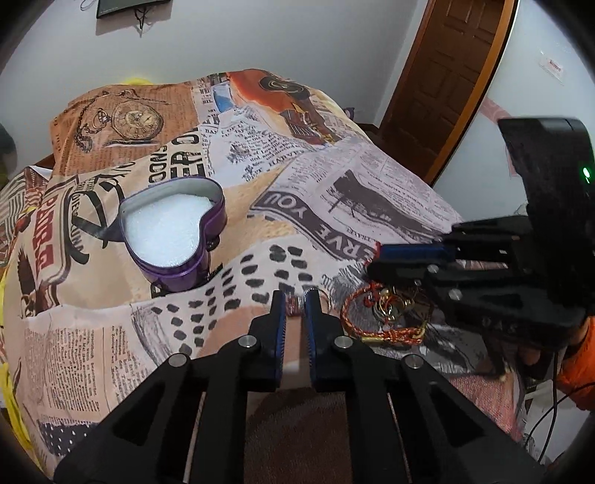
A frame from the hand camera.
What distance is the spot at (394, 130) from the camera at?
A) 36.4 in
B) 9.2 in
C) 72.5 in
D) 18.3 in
C) 72.5 in
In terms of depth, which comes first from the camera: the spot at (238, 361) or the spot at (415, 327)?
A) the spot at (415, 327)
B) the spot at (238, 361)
B) the spot at (238, 361)
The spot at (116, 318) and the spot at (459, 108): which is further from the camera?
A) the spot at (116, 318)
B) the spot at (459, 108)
B) the spot at (459, 108)
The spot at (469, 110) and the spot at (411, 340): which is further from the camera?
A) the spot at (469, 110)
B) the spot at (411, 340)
A) the spot at (469, 110)
